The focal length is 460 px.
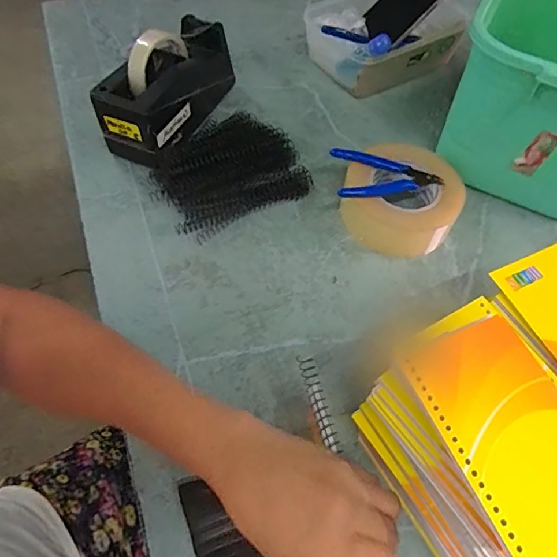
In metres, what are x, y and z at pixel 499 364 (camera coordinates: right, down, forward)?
(0.138, 0.053, 0.284)

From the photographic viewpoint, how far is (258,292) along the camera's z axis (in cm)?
49.0

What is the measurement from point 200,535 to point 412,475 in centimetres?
16.5

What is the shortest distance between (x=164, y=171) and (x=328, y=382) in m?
0.313

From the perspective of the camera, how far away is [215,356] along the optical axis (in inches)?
17.80

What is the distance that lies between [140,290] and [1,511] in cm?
26.3

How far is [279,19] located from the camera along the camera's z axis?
0.796 meters

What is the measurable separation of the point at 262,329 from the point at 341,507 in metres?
0.222

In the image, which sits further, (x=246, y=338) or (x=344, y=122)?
(x=344, y=122)

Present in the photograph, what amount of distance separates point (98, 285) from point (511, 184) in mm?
488

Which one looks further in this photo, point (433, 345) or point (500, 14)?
point (500, 14)

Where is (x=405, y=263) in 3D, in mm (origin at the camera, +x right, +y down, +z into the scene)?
(143, -18, 512)

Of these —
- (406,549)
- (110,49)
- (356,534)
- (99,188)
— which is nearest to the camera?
(356,534)

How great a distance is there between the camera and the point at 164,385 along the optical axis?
319mm

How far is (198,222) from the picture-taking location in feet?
1.748

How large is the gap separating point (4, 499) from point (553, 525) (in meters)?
0.523

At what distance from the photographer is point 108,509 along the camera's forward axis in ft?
1.705

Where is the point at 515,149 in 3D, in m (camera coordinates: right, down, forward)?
(0.267, -0.145, 0.499)

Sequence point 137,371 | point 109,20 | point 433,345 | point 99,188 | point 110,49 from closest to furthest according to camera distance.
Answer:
point 433,345 < point 137,371 < point 99,188 < point 110,49 < point 109,20

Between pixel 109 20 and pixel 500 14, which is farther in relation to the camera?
pixel 109 20

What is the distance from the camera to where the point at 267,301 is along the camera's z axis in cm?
48.2

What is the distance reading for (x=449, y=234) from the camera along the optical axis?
1.742ft

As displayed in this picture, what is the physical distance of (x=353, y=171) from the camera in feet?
1.721
